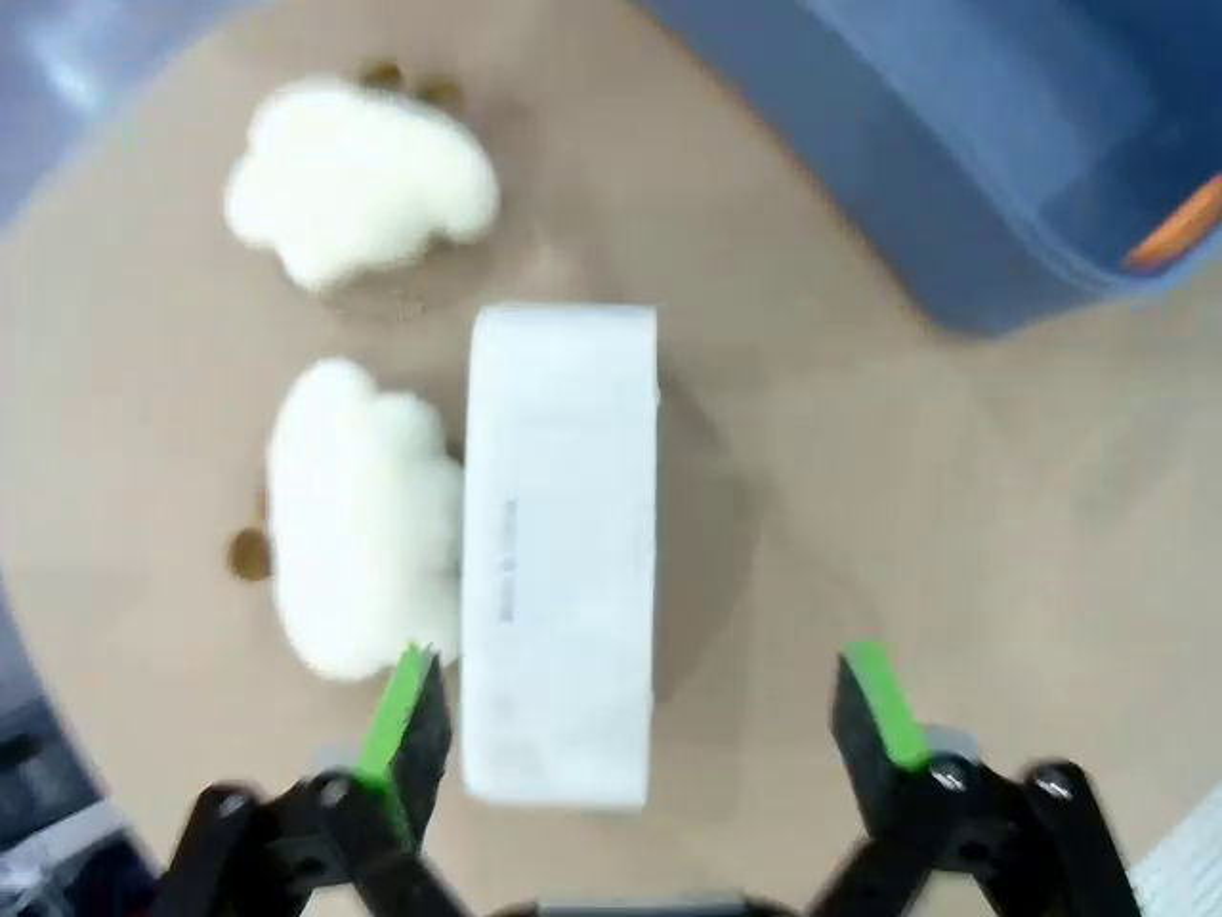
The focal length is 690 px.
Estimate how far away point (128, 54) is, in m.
0.27
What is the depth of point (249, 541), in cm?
21.7
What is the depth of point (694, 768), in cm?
23.0
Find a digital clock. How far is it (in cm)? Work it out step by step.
Pixel: (562, 554)
Edge pixels: (555, 804), (563, 305)
Apparent size = √((563 - 555)² + (804 - 305)²) = 499 px
True size ≈ 12.8 cm
Depth = focal length × true size / apparent size = 690 × 12.8 / 499 = 17.7 cm
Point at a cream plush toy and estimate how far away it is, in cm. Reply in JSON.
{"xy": [361, 518], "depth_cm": 19.8}
